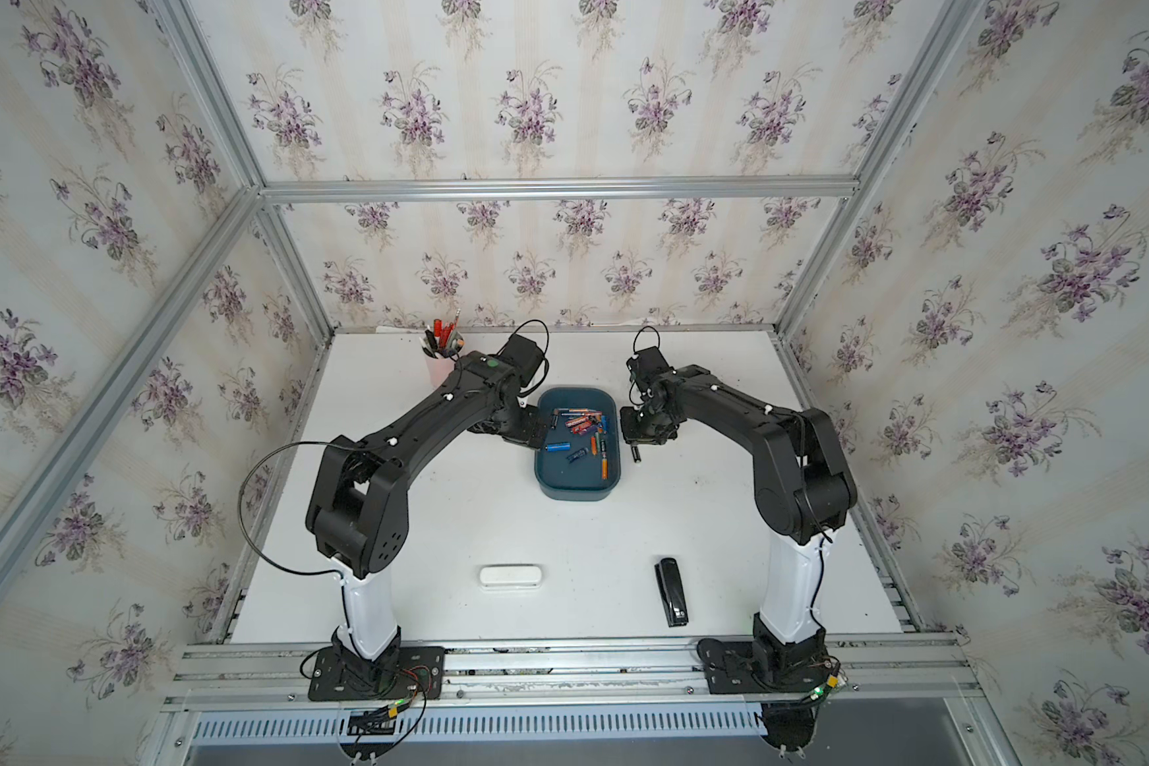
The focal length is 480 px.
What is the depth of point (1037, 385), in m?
0.679
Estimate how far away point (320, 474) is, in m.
0.502
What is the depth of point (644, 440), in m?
0.894
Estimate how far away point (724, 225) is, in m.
1.065
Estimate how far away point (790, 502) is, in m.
0.527
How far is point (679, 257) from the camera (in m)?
1.135
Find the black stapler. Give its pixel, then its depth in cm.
(670, 585), 80.7 cm
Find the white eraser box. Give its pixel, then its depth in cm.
(502, 576), 80.9 cm
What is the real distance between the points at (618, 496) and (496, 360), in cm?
42.9
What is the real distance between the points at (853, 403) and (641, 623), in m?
0.665
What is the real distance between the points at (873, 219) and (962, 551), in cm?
62.8
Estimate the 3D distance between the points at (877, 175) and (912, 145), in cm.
7.2
